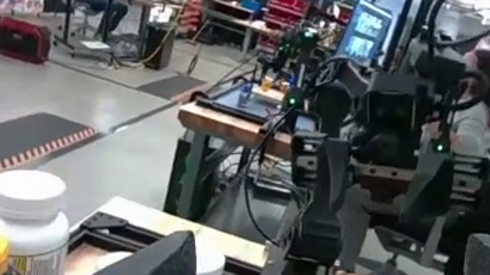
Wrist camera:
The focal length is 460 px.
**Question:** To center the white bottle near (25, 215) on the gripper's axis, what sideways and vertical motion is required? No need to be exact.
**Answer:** 22 cm left, then 9 cm down

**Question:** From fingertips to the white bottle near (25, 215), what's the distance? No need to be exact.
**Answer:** 32 cm

